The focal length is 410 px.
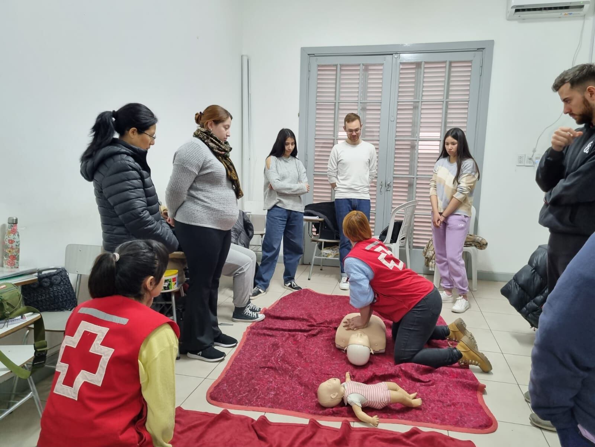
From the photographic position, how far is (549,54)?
411 cm

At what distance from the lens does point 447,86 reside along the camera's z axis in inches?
173

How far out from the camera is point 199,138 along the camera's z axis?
2.27 meters

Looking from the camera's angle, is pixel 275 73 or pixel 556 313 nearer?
pixel 556 313

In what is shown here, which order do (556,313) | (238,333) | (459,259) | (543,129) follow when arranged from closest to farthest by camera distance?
(556,313), (238,333), (459,259), (543,129)

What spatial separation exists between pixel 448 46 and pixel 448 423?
3.84 m

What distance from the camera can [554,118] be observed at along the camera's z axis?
4.15 meters

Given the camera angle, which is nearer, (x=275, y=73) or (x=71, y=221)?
(x=71, y=221)

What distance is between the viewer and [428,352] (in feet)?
7.59

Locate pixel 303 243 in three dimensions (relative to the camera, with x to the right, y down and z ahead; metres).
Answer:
(0.06, 0.20, 4.20)

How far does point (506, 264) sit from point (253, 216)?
112 inches

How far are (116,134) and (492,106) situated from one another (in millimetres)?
3699

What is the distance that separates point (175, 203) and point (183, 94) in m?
1.83

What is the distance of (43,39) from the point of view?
222cm

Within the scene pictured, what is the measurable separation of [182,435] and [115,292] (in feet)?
2.69

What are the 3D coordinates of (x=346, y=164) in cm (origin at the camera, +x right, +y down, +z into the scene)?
(49, -58, 404)

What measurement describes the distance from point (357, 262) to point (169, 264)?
1183 millimetres

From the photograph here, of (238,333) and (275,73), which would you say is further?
(275,73)

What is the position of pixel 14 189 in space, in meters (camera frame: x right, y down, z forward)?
(-1.48, -0.18, 2.12)

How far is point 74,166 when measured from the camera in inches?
98.6

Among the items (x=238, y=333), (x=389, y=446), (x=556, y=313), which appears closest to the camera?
(x=556, y=313)

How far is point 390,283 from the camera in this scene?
2.31 metres

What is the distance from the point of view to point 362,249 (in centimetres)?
233
